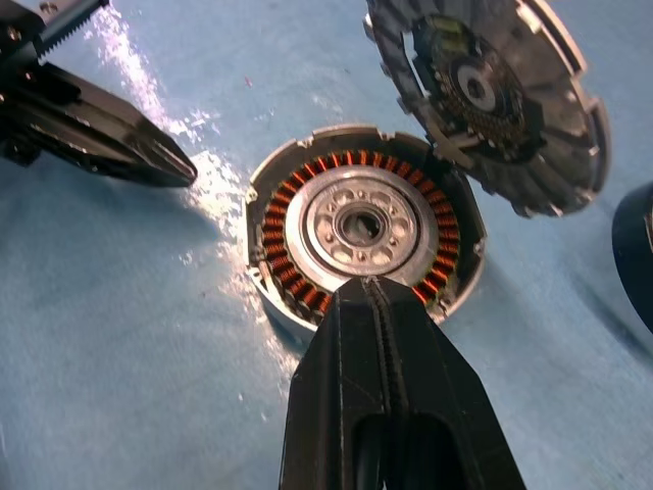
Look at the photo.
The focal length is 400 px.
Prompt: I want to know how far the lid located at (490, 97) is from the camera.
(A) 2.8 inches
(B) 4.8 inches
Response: B

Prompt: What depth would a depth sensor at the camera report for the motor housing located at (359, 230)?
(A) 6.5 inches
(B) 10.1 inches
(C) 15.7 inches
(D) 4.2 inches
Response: A

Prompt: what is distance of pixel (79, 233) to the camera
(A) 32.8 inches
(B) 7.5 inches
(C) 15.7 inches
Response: B

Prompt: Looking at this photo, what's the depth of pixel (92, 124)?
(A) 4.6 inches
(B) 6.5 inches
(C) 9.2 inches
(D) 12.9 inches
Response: B

